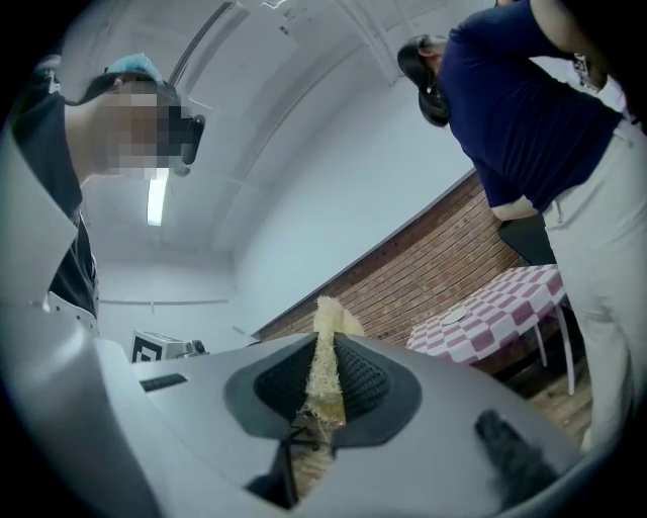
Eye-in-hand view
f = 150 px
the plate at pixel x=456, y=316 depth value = 0.67 meters
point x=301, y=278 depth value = 1.62 meters
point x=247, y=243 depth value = 2.53 meters
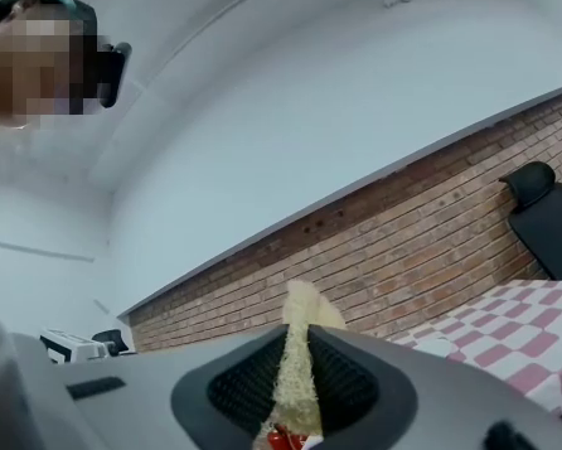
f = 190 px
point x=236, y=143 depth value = 1.22 meters
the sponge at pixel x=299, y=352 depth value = 0.09 meters
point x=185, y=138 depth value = 1.59 meters
